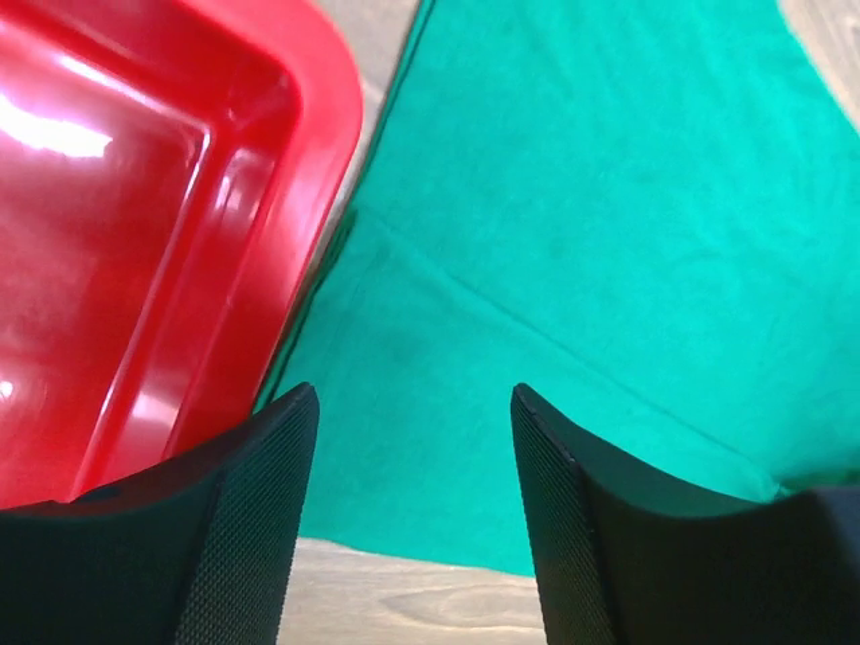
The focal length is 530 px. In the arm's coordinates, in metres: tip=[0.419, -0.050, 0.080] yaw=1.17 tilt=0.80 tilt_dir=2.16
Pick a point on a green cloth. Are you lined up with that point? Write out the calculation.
Green cloth: at (605, 204)
Spot straight below the gripper: (337, 345)
Offset right in the picture ≈ 0.135 m
Offset up in the picture ≈ 0.052 m
Picture right, in the arm's axes = (cos(yaw), sin(yaw)) = (cos(1.17), sin(1.17)) = (0.390, 0.921)
Picture up, in the arm's axes = (-sin(yaw), cos(yaw)) = (-0.921, 0.390)
Move = offset right · picture right + offset up · picture up = 0.135 · (0.390, 0.921) + 0.052 · (-0.921, 0.390) = (0.005, 0.145) m
Goal = tip + move = (0.419, -0.050) + (0.005, 0.145) = (0.424, 0.095) m
Length of the move = √(0.005² + 0.145²) = 0.145 m
Lined up (within 0.02 m)? 0.145 ≥ 0.02, so no
